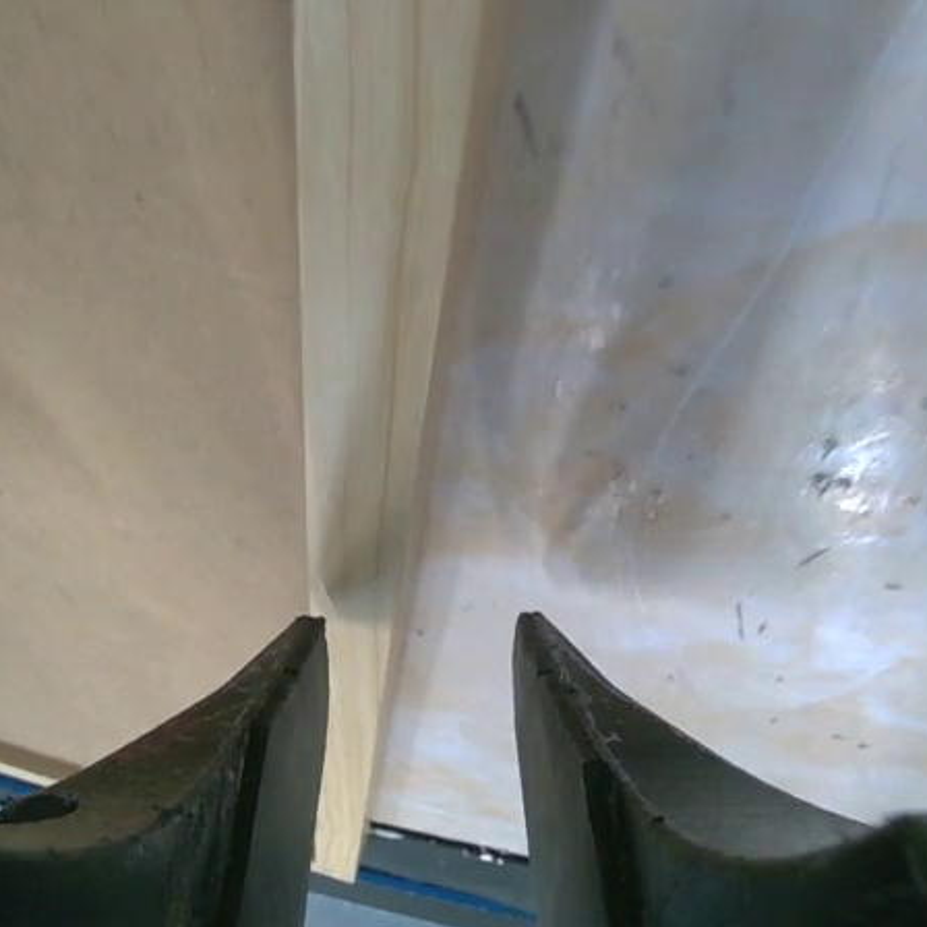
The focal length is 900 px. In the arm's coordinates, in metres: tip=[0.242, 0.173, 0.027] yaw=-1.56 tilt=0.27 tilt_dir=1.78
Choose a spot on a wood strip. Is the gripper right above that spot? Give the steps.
Wood strip: pixel (396, 56)
Spot straight below the gripper: (442, 555)
Offset right in the image ≈ -0.003 m
Offset up in the image ≈ 0.090 m
Image right, in the arm's axes = (cos(yaw), sin(yaw)) = (cos(-1.56), sin(-1.56)) = (0.011, -1.000)
Image up, in the arm's axes = (-sin(yaw), cos(yaw)) = (1.000, 0.011)
Move = offset right × image right + offset up × image up = -0.003 × (0.011, -1.000) + 0.090 × (1.000, 0.011) = (0.090, 0.004) m
New position = tip + move = (0.242, 0.173) + (0.090, 0.004) = (0.332, 0.177) m
Length of the move = √(0.090² + 0.004²) = 0.090 m
Lined up (within 0.02 m)? 0.090 ≥ 0.02, so no
